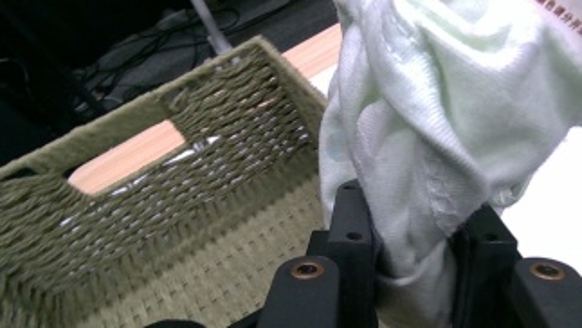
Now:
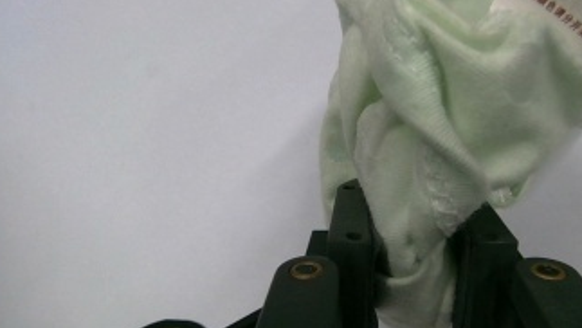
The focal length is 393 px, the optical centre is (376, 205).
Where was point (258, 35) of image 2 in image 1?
hidden
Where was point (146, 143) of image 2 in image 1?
hidden
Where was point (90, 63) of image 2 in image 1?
hidden
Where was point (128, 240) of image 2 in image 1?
hidden
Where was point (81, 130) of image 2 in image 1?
hidden
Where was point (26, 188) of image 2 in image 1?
hidden
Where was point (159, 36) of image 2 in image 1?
hidden
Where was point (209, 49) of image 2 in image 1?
hidden
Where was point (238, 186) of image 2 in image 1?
hidden
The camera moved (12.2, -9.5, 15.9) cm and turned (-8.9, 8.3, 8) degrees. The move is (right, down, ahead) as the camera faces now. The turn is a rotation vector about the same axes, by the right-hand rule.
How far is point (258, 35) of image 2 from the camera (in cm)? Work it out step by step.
Same point in image 1: hidden, so can't triangulate
Depth: about 19.5 cm
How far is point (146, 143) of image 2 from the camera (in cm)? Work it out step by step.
Same point in image 1: hidden, so can't triangulate
Depth: about 17.8 cm
